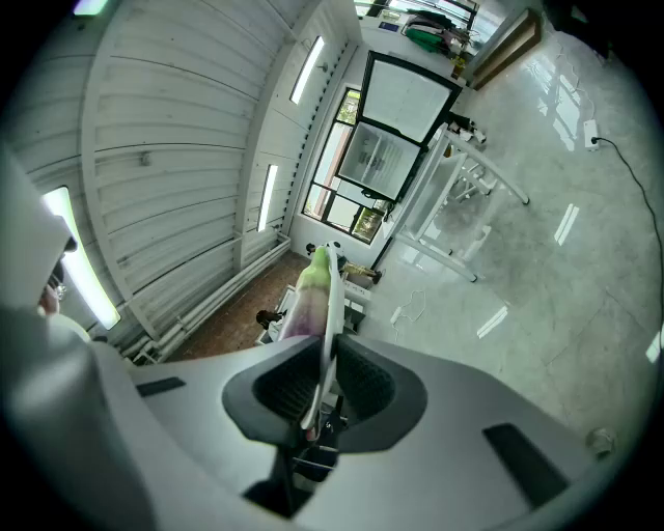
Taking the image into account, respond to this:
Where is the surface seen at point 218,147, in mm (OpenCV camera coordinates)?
(-1453, -1475, 1455)

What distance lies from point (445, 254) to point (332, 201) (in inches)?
119.32

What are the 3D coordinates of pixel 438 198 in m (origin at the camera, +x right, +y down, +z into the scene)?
(0.692, -0.428, 0.873)

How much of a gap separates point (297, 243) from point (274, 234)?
0.74m

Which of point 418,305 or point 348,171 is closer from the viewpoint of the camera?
point 348,171

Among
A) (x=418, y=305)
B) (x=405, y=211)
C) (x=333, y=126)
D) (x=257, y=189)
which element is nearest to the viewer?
(x=405, y=211)

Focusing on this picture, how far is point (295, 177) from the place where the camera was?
12.200ft

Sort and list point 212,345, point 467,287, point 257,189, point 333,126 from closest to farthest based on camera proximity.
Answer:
point 467,287 → point 212,345 → point 257,189 → point 333,126

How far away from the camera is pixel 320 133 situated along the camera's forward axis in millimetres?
3176

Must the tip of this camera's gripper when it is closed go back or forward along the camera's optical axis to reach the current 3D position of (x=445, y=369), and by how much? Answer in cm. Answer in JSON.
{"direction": "back", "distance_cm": 5.1}

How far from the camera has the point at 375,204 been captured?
135.49 inches

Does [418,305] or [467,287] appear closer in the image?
[467,287]

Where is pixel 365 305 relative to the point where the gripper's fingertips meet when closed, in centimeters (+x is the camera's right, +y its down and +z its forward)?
(73.2, 87.0, 324.8)

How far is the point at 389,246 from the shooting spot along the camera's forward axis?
376.0 cm

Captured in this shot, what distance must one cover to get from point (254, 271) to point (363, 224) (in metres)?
2.83

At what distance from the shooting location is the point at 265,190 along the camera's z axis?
7.618 feet

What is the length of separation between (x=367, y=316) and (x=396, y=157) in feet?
8.84

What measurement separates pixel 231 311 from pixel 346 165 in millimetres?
3001

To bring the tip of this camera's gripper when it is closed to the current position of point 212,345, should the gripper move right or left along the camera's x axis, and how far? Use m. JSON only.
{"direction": "left", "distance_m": 1.930}

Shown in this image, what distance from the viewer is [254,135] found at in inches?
68.24

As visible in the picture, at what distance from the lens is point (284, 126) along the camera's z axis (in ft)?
7.50

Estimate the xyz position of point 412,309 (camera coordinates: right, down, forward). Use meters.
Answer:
(0.915, 0.529, 1.653)

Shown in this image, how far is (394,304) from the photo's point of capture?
2.14 metres

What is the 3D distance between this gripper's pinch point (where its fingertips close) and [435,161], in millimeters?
1056

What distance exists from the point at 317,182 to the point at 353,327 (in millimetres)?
3626

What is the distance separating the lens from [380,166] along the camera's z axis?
107.1 centimetres

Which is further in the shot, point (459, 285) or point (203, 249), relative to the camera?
point (203, 249)
